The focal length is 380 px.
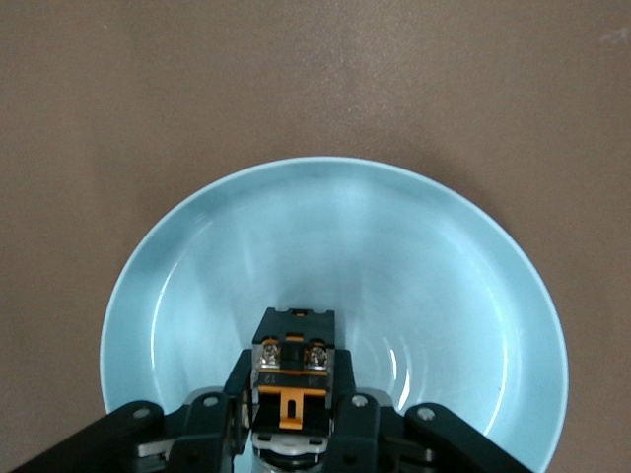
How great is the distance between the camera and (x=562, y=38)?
0.142 meters

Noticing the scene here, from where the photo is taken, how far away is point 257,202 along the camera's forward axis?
154 mm

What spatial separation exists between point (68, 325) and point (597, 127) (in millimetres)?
241

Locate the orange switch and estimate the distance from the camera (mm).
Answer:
(293, 379), 133 mm

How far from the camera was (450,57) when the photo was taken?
0.145 meters

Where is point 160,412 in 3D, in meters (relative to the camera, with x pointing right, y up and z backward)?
(-0.047, -0.051, -0.112)

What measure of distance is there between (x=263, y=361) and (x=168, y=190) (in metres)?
0.082

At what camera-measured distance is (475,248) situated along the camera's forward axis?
14.9cm

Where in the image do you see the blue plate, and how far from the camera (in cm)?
[196, 276], 16.4 cm

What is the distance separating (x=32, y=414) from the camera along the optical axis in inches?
7.31

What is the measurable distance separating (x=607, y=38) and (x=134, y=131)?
186 millimetres

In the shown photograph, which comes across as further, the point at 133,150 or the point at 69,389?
the point at 69,389

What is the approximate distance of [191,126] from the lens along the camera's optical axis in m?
0.156

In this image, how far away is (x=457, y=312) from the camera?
0.159m

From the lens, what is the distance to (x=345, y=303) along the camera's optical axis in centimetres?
16.4

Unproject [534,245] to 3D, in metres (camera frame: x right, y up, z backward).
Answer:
(0.089, -0.002, -0.156)

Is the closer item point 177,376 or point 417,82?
point 417,82

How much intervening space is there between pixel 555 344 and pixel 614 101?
95 mm
